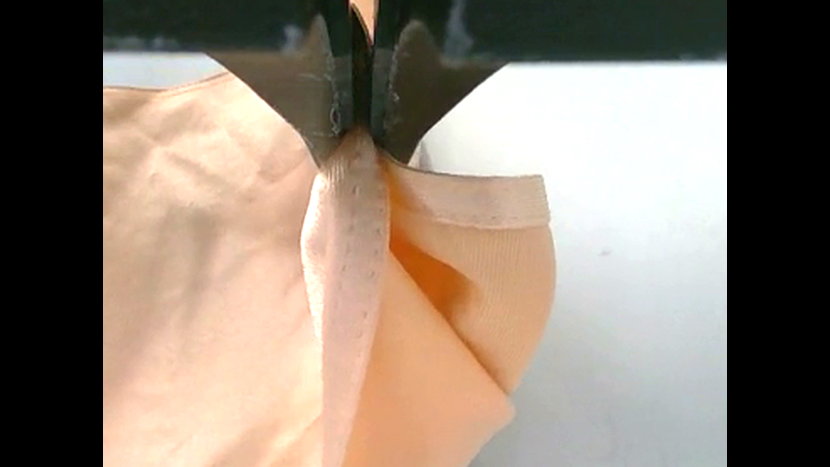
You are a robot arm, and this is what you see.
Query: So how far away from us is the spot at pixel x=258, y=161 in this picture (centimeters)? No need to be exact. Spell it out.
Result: Twenty-eight centimetres
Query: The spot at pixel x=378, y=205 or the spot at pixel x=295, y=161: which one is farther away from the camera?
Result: The spot at pixel x=295, y=161
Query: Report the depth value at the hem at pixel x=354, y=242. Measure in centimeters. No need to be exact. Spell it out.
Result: Twelve centimetres
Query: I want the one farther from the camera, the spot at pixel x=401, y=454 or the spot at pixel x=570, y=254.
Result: The spot at pixel x=570, y=254
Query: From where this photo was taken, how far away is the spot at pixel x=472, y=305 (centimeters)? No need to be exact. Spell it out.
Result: Thirteen centimetres
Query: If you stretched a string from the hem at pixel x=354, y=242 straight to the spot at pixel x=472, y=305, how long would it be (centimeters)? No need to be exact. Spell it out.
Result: Three centimetres
